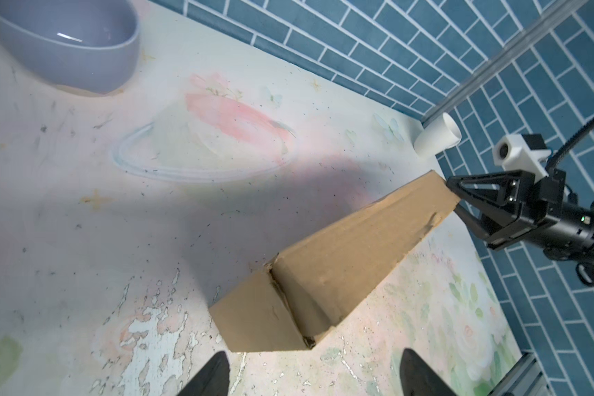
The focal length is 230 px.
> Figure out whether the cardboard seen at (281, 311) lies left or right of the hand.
left
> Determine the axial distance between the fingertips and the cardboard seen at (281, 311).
approx. 0.036 metres
